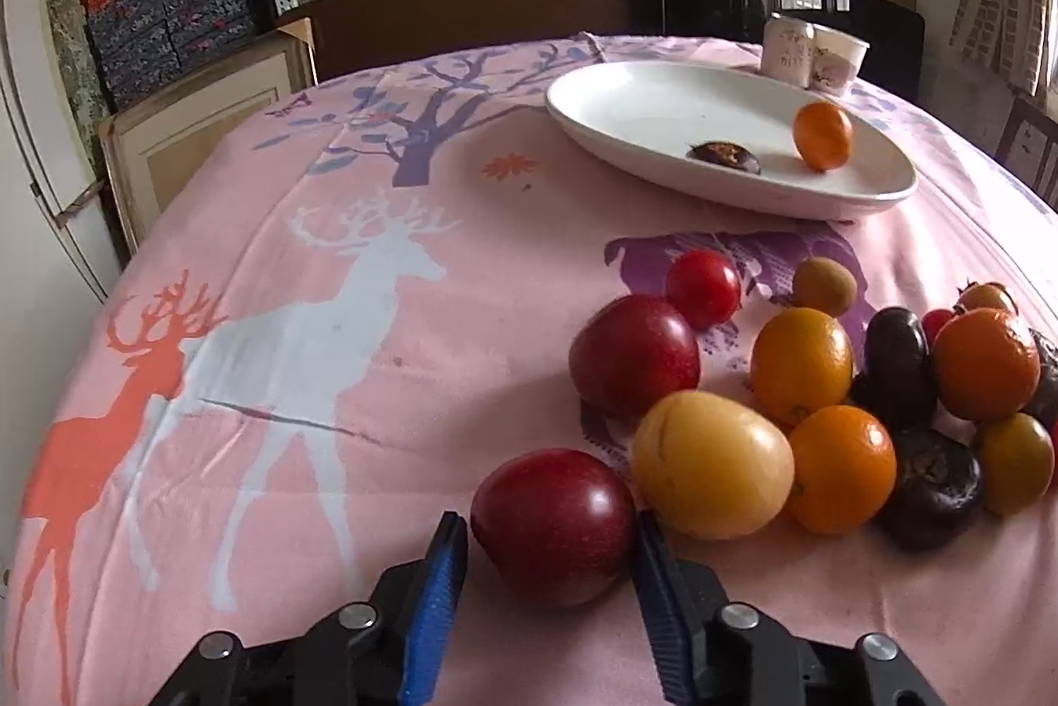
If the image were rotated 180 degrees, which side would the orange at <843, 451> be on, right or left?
left

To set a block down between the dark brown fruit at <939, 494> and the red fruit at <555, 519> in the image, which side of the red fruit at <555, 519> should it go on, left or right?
right

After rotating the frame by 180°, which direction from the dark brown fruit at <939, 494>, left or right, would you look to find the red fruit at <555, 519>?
right

